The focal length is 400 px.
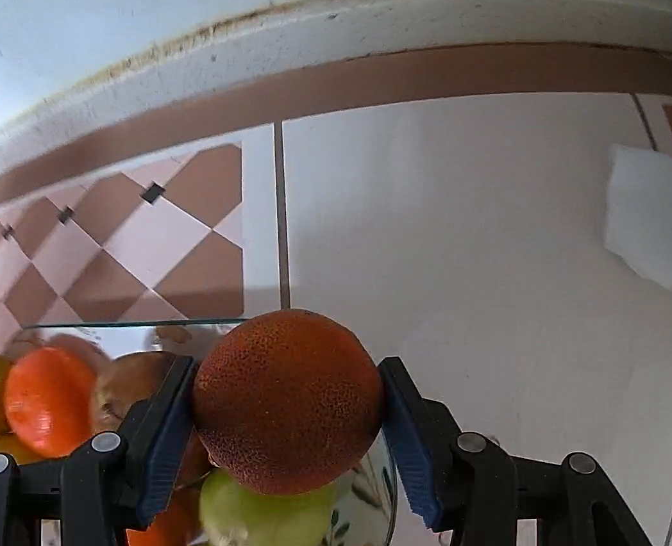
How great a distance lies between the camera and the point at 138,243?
21.6 cm

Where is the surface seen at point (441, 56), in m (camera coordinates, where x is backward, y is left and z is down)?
(-0.197, -0.064, -0.123)

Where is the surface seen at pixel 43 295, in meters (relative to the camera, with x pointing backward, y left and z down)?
(-0.227, 0.207, 0.017)

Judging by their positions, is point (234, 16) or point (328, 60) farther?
point (328, 60)

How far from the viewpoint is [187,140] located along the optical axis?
0.724ft

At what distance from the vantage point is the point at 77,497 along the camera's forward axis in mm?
48

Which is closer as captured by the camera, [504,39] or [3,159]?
[504,39]

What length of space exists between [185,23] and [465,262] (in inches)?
7.51

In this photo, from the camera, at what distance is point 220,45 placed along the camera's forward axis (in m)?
0.181

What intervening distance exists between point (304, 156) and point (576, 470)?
0.611 ft

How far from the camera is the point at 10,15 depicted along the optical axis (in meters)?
0.120

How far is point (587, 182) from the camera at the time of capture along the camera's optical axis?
173mm

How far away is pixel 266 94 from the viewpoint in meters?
0.214

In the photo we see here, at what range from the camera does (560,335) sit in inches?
6.52

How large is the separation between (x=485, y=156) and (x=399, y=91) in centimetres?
5.9

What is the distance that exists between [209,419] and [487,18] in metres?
0.225

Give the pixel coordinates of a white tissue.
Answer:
(669, 220)
